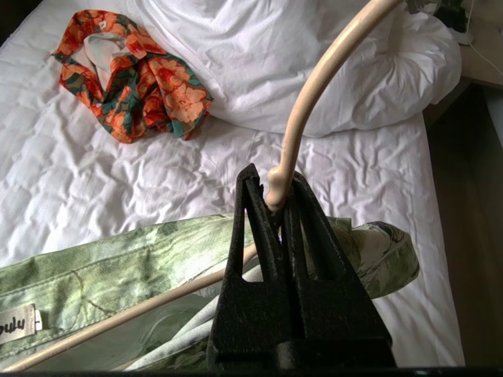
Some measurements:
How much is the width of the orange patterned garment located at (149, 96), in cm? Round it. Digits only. 22
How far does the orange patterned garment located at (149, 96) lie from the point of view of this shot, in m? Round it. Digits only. 0.74
